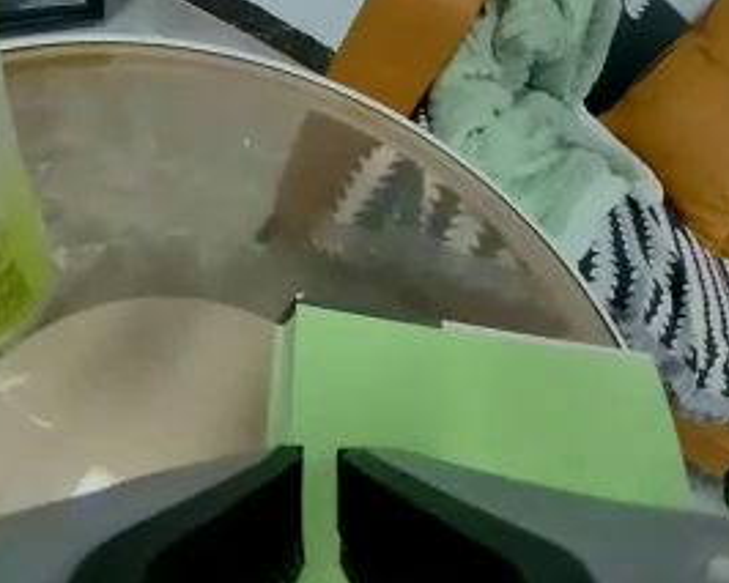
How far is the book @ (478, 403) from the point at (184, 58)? 26.2 centimetres
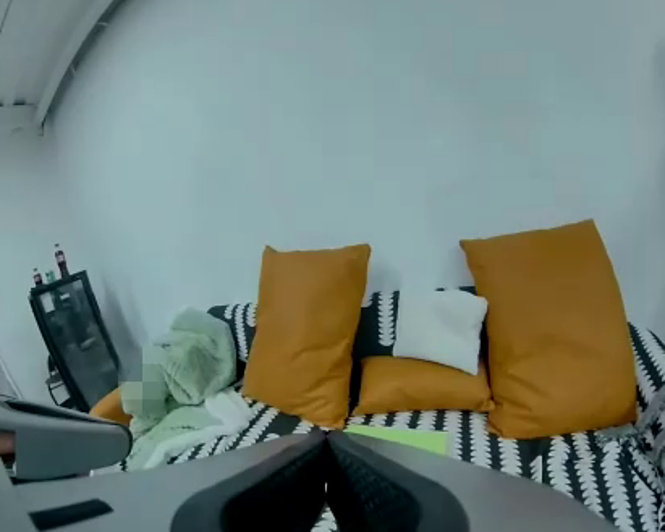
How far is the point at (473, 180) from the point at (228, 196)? 83.8 centimetres
